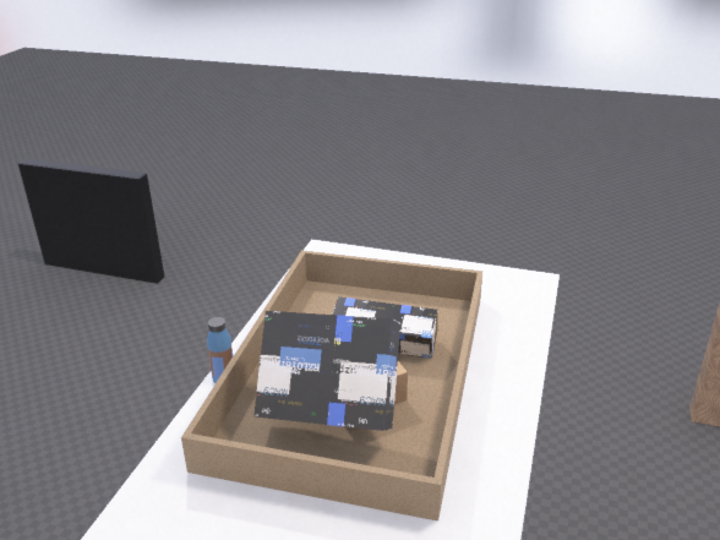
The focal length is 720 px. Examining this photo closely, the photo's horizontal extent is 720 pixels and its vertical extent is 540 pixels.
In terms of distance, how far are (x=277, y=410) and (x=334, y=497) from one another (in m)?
0.166

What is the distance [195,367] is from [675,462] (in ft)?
5.158

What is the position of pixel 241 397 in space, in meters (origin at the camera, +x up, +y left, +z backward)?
(-0.228, 0.211, -1.294)

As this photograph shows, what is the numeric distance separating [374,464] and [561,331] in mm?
1717

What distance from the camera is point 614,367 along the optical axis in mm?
2519

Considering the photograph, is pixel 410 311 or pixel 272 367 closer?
pixel 272 367

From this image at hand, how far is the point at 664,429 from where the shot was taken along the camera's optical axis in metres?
2.260

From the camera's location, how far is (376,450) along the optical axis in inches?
46.49

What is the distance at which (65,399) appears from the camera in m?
2.403

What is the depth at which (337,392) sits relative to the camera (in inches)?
44.95

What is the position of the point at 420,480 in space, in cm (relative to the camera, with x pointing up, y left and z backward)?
(-29.9, -8.6, -103.0)

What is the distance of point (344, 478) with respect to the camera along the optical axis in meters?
1.064

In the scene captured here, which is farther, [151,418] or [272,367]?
[151,418]

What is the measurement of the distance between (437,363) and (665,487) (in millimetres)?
1084

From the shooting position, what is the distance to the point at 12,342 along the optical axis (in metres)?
2.681

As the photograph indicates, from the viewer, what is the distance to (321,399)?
1.146 m
